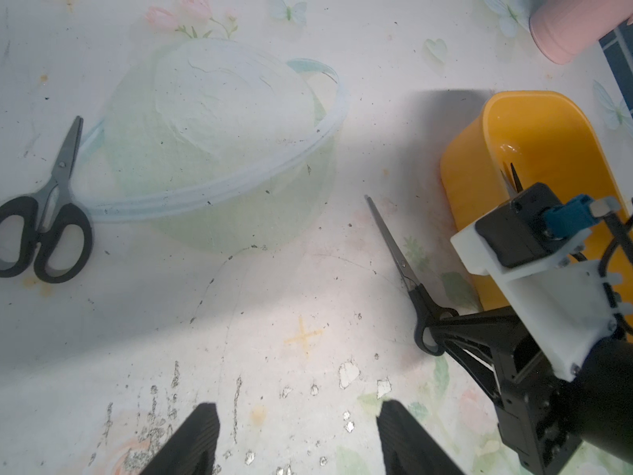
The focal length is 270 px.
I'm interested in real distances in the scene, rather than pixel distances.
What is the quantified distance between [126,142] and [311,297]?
0.184 meters

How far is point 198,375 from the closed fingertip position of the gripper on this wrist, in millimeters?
121

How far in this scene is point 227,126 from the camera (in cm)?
23.1

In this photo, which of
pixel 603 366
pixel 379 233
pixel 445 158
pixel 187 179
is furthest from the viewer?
pixel 445 158

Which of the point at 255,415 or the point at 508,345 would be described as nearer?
the point at 508,345

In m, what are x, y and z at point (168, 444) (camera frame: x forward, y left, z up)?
(0.067, 0.041, -0.053)

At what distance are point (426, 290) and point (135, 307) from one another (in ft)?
0.818

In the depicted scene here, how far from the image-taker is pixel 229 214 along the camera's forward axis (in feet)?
0.700

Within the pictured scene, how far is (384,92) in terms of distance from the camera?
1.009ft

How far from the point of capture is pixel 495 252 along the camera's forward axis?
0.155m

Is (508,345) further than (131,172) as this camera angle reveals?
No

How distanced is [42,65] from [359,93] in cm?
27.0

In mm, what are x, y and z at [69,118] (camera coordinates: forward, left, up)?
(188, 183, 82)

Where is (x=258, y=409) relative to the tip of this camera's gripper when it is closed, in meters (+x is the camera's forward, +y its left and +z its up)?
(0.094, 0.037, -0.062)

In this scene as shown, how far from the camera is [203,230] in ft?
0.667

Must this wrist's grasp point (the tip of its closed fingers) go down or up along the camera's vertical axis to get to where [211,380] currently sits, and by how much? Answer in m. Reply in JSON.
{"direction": "down", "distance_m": 0.040}

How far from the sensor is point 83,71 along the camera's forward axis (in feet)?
0.657

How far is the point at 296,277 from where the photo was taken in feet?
0.725

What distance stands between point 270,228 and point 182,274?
0.076 metres

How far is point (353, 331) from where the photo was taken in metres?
0.228

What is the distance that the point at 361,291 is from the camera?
0.785 ft

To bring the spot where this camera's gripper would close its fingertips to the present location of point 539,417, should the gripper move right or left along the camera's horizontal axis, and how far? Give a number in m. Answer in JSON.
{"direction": "right", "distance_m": 0.125}

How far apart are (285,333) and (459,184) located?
0.721 ft

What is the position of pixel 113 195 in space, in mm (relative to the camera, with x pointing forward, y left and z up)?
(187, 149, 29)

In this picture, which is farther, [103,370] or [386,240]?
[386,240]

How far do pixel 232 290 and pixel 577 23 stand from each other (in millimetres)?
558

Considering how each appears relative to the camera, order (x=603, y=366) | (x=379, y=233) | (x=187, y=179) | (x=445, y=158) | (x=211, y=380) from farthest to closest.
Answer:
1. (x=445, y=158)
2. (x=379, y=233)
3. (x=187, y=179)
4. (x=211, y=380)
5. (x=603, y=366)
